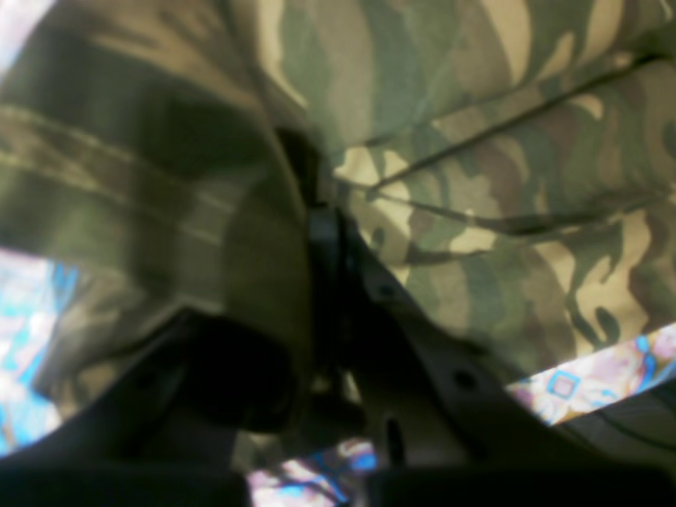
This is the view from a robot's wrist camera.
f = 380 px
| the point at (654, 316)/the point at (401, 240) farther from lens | The point at (654, 316). |
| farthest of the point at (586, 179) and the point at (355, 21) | The point at (586, 179). |
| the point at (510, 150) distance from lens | 5.7 inches. |
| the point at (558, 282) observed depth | 6.6 inches. |
